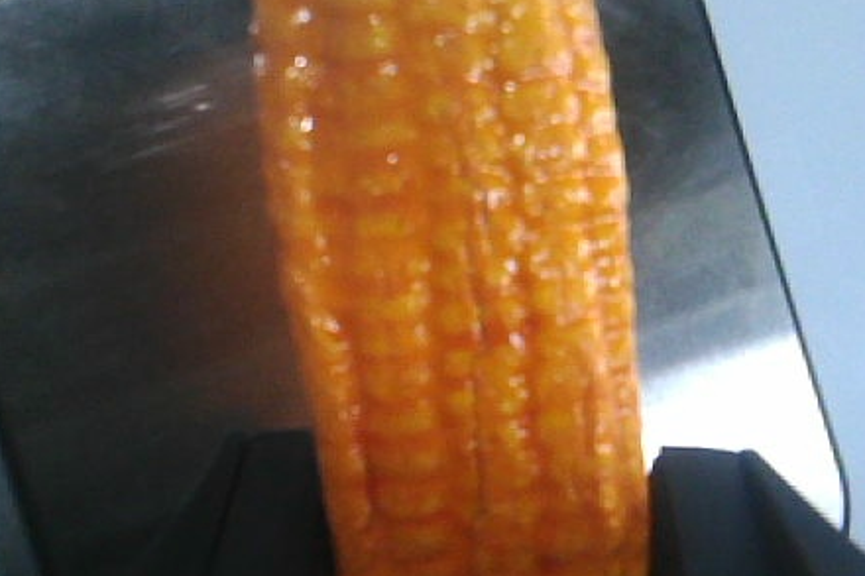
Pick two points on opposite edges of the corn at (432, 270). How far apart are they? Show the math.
True size ≈ 3.5 cm
Edge pixels: (284, 280), (627, 258)
Size in the image = √((627 - 284)² + (280 - 258)²) = 344 px
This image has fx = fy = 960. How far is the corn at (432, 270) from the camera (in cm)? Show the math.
Distance from the camera = focal length · true size / size in the image = 960 · 3.5 / 344 = 9.8 cm
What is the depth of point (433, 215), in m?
0.09
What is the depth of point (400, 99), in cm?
9.3
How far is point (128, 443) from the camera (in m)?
0.14
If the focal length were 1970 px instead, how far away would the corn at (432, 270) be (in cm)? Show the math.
Distance from the camera = focal length · true size / size in the image = 1970 · 3.5 / 344 = 20.0 cm
